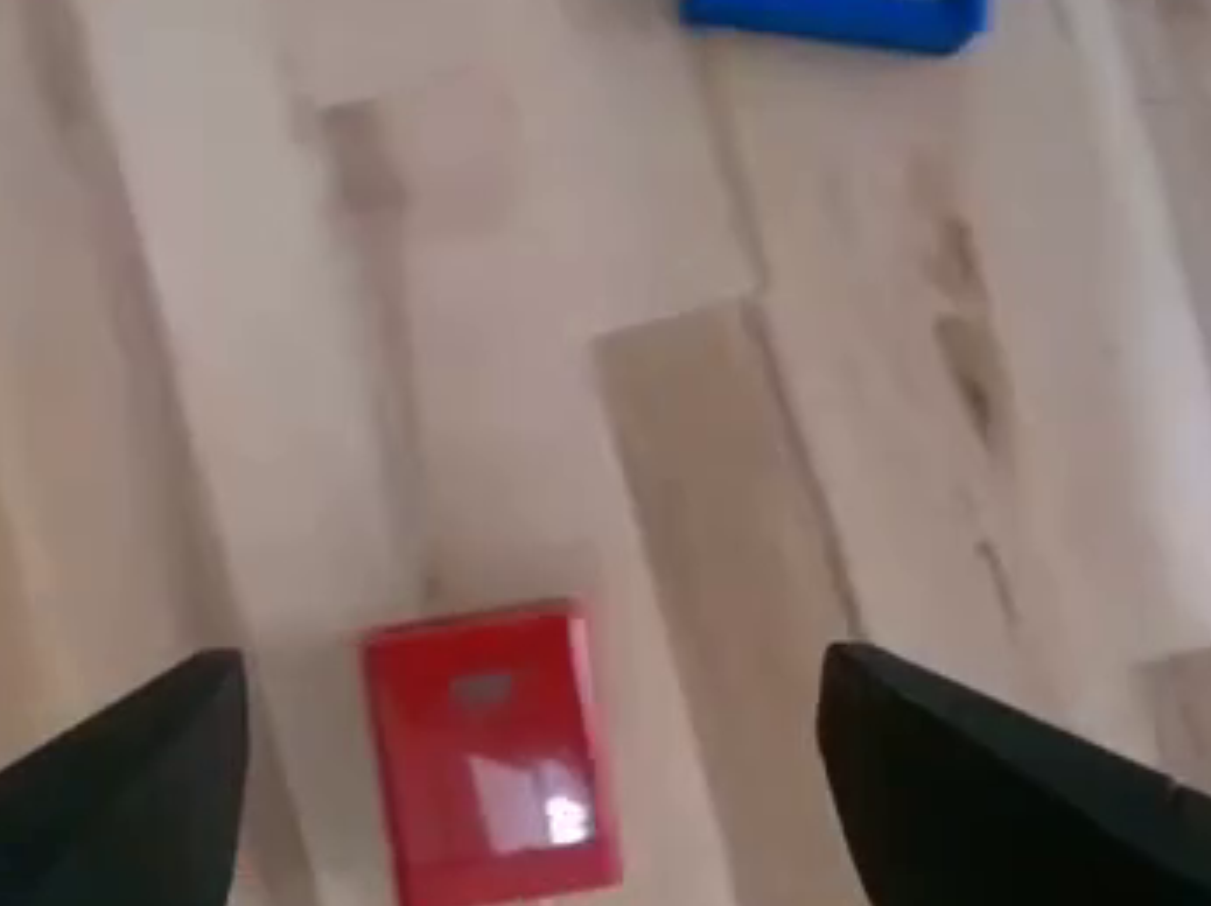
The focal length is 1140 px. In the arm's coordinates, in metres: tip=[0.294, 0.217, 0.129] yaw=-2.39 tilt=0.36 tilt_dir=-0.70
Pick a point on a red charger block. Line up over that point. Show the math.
Red charger block: pixel (477, 680)
Going straight down, the gripper lands at: (527, 578)
Offset right in the image ≈ -0.010 m
Offset up in the image ≈ -0.018 m
Image right, in the arm's axes = (cos(yaw), sin(yaw)) = (cos(-2.39), sin(-2.39)) = (-0.731, -0.683)
Image up, in the arm's axes = (-sin(yaw), cos(yaw)) = (0.683, -0.731)
Move = offset right × image right + offset up × image up = -0.010 × (-0.731, -0.683) + (-0.018) × (0.683, -0.731) = (-0.005, 0.020) m
Target = tip + move = (0.294, 0.217) + (-0.005, 0.020) = (0.289, 0.237) m
Length of the move = √((-0.005)² + 0.020²) = 0.021 m
Lined up before the move (within 0.02 m)? 0.021 ≥ 0.02, so no
